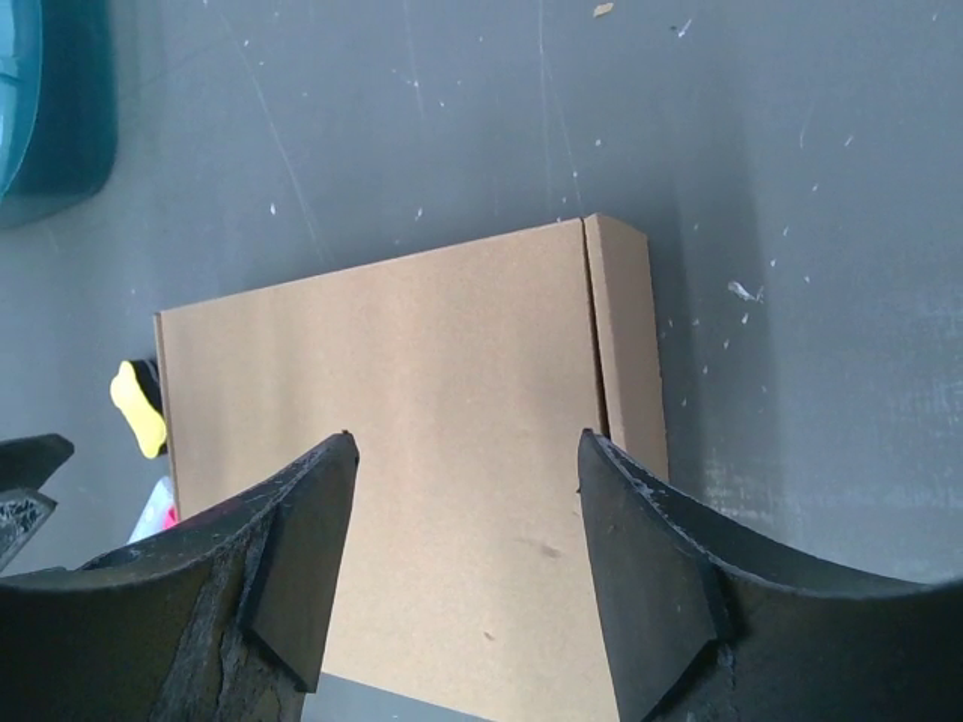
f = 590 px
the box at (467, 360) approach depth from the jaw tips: 6.1 cm.
